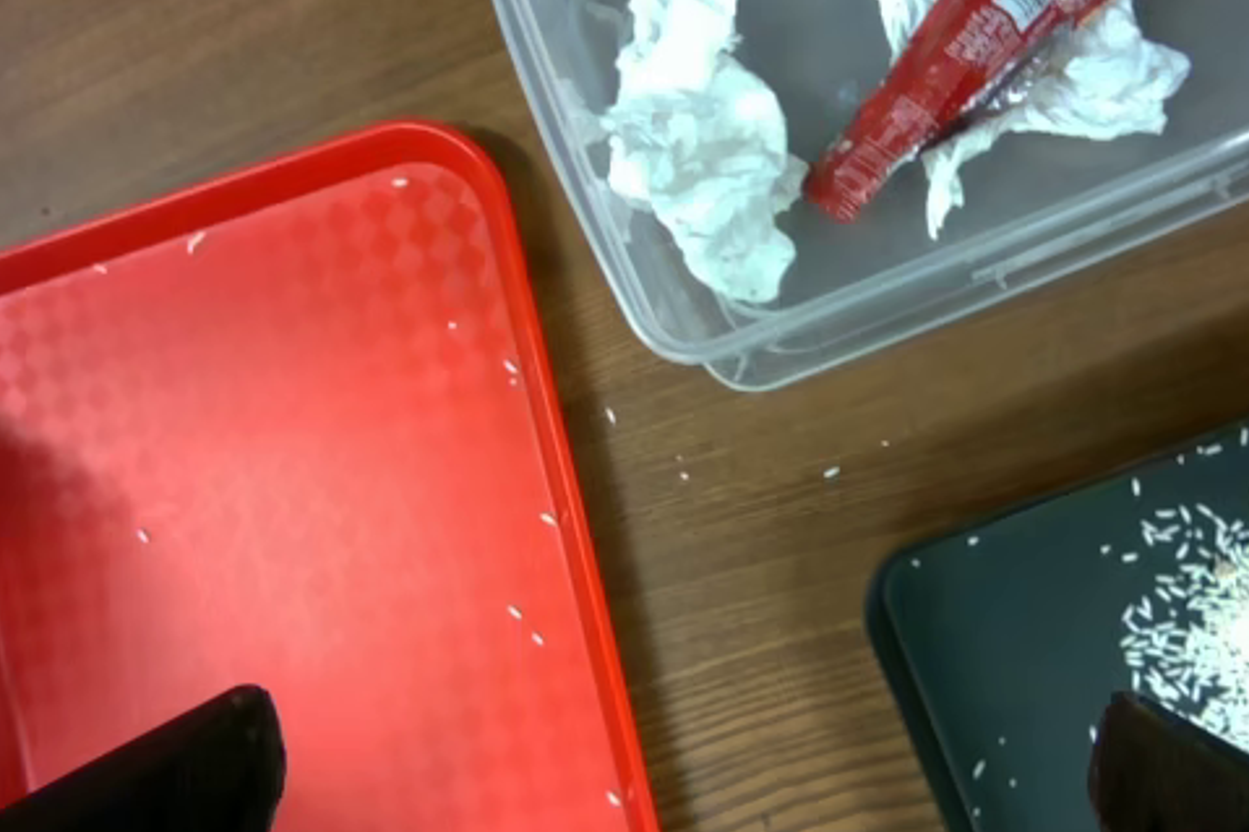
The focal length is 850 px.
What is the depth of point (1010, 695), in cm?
31.2
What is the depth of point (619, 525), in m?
0.339
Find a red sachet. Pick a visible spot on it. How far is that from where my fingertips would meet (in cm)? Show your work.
Where the fingertips would meet: pixel (684, 730), depth ≈ 9.5 cm
Red sachet: pixel (955, 58), depth ≈ 29.5 cm
Ahead = object depth − fingertip depth = 29.5 − 9.5 = 20.0 cm
Right of the fingertips ≈ 9.5 cm
Down from the fingertips ≈ -16.1 cm
Distance = √(ahead² + right² + down²) = √(20.0² + 9.5² + (-16.1)²) = 27.4 cm
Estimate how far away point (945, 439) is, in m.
0.322
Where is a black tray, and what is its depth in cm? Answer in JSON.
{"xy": [1036, 658], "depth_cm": 31.1}
